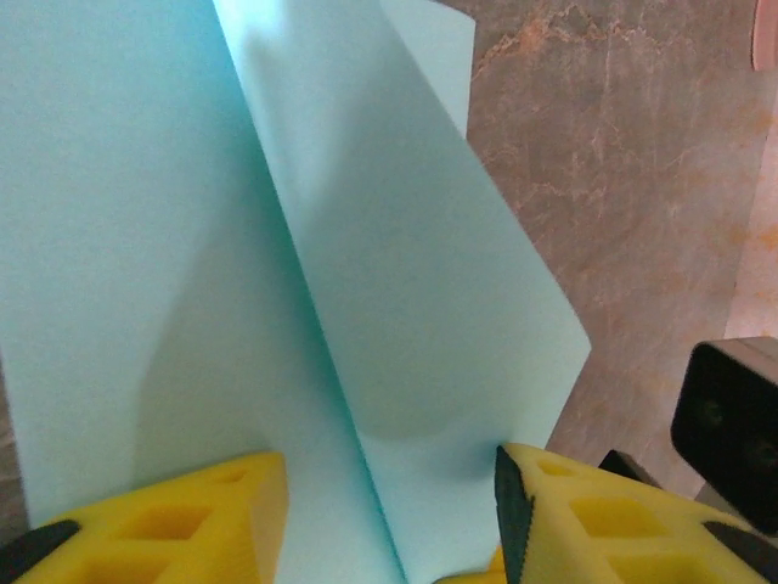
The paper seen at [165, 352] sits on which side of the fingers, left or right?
left
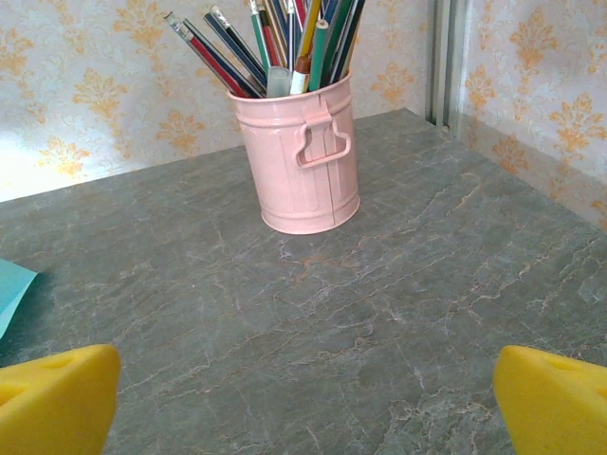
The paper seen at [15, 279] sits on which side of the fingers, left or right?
left
